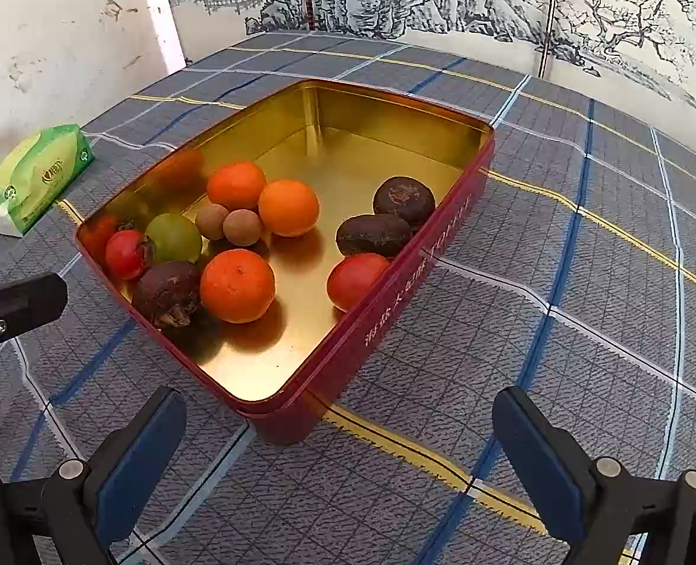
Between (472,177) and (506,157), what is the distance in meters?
0.12

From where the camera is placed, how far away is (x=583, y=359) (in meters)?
0.17

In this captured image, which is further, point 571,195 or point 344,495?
point 571,195

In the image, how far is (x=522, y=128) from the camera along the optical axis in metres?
0.32

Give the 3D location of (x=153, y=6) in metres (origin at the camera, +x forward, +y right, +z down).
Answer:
(0.750, -0.581, -0.839)

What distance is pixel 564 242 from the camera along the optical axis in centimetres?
21.8

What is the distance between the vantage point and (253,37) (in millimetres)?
603

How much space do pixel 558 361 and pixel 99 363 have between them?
0.844 feet

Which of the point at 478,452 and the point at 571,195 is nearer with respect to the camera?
the point at 478,452

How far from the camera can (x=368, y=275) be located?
172mm

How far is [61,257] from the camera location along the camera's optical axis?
0.23 metres

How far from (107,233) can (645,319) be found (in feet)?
1.16

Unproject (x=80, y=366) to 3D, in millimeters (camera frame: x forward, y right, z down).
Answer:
(172, -160, 51)

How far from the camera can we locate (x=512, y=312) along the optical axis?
18.5 centimetres

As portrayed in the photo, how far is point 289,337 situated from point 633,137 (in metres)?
0.47

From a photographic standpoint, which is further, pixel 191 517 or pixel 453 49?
pixel 453 49

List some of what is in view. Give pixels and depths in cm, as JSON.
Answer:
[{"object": "plaid cloth", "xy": [640, 297], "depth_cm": 18.7}, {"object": "green tomato", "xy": [173, 237], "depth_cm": 19.3}]

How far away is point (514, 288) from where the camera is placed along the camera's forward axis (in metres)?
0.20
